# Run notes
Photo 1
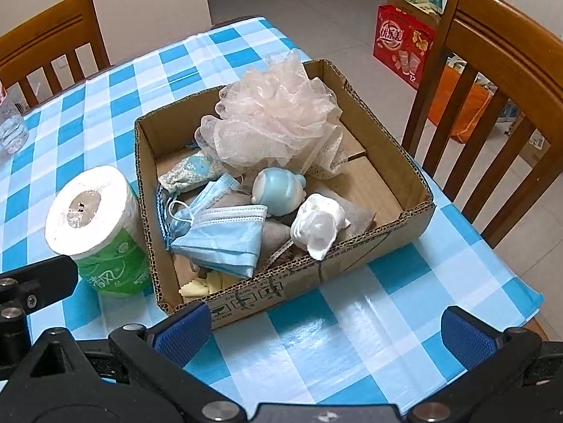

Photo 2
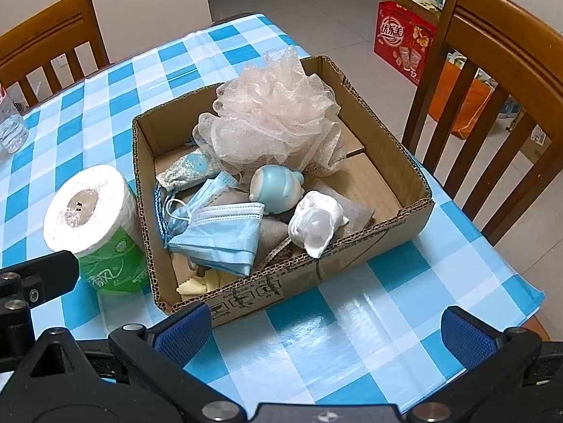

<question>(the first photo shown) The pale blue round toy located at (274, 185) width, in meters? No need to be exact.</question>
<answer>0.05</answer>
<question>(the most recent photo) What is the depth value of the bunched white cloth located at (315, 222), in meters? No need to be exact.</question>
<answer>0.28</answer>
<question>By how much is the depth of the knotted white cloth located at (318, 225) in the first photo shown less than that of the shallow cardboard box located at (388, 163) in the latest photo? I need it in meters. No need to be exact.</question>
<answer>0.09</answer>
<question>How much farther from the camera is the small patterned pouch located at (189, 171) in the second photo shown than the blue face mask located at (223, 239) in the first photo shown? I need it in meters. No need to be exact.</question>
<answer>0.09</answer>
